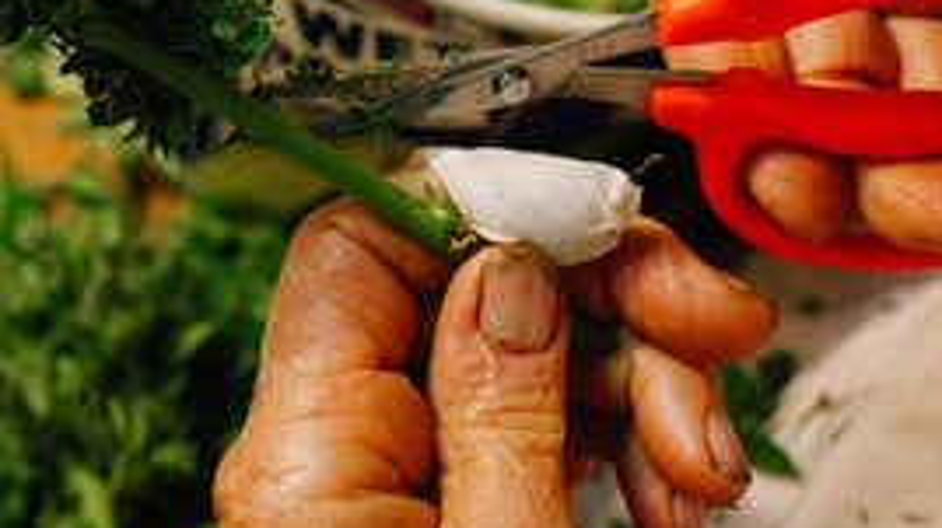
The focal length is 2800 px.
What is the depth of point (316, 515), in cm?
44.0
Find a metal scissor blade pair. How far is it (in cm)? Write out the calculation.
Position in the image: (463, 85)
Edges: (260, 96), (653, 43)
Size in pixels = √((653 - 260)² + (96 - 43)²) = 397 px
Physical size ≈ 6.6 cm
Depth = focal length · physical size / size in pixels = 2800 · 6.6 / 397 = 46.5 cm
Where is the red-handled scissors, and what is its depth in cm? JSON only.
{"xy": [761, 15], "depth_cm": 46.2}
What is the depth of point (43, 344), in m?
0.570
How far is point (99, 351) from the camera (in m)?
0.567
